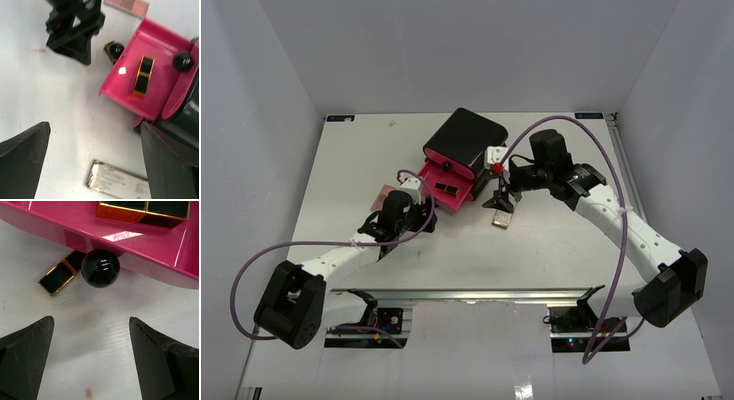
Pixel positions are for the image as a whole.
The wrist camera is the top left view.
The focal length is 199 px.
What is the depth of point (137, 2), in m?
0.48
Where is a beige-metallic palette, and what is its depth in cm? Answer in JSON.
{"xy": [119, 184], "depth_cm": 37.0}
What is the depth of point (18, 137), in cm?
11.0
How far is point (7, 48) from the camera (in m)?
0.40
